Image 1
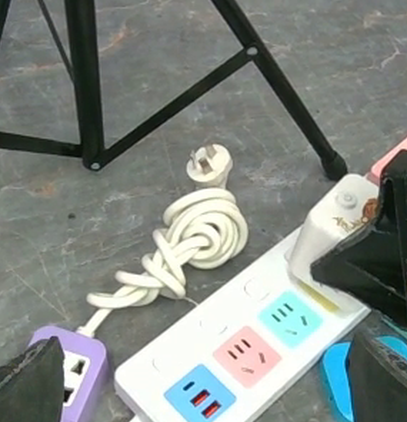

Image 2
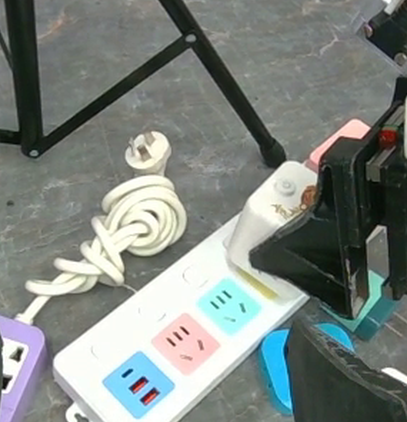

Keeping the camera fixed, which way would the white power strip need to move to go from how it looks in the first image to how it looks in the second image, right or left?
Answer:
left
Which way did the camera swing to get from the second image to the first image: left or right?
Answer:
left
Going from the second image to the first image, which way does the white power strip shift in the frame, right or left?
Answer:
right
